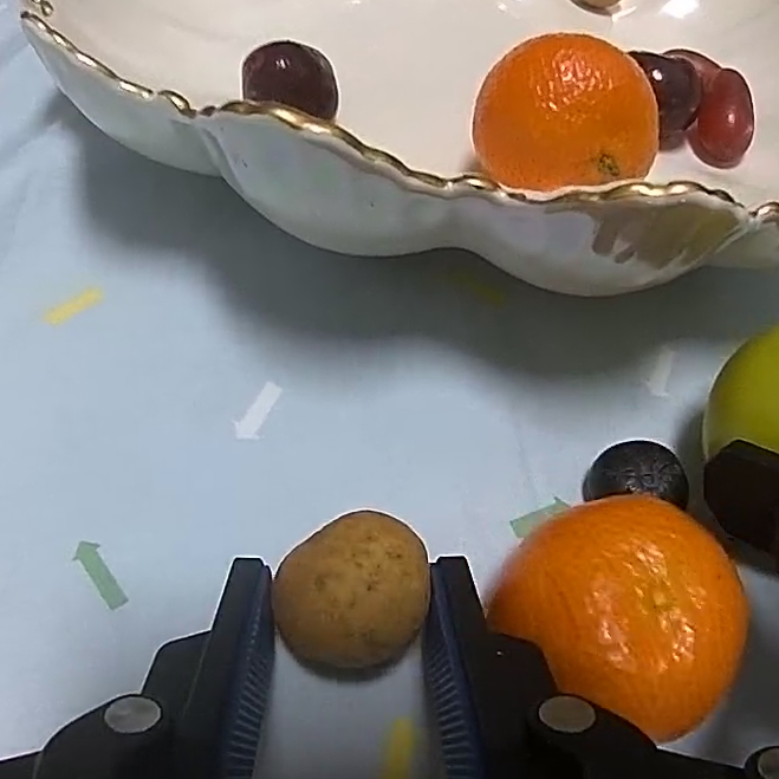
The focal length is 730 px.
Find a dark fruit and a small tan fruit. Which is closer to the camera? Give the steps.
Dark fruit: pixel (293, 75), depth ~ 17.9 cm
Small tan fruit: pixel (352, 586), depth ~ 10.5 cm
Comparison: 10.5 < 17.9
Answer: small tan fruit
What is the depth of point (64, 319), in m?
0.166
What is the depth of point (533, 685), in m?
0.082
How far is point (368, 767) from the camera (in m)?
0.118
